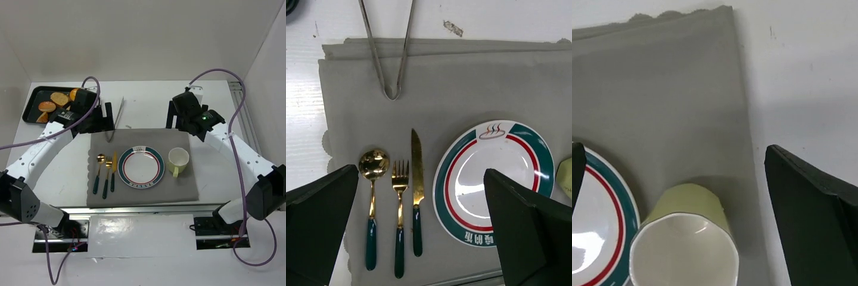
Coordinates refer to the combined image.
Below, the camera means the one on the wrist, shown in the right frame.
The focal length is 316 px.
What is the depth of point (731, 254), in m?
0.234
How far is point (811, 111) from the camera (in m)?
0.334
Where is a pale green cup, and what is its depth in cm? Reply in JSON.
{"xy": [685, 258], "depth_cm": 24.8}
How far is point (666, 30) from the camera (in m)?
0.316
